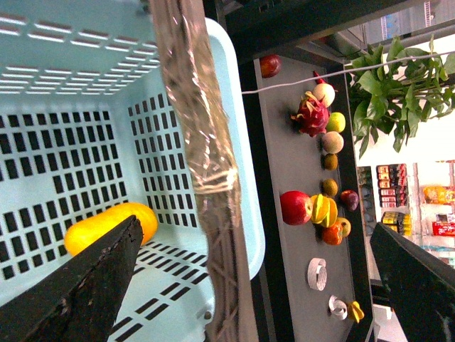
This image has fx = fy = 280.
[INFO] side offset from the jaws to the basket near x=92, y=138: 19 centimetres left
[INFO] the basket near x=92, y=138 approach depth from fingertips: 28 centimetres
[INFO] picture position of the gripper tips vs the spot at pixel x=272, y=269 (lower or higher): higher
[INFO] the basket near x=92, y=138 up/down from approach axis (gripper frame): 8 centimetres down
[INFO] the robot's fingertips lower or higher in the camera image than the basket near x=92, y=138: lower
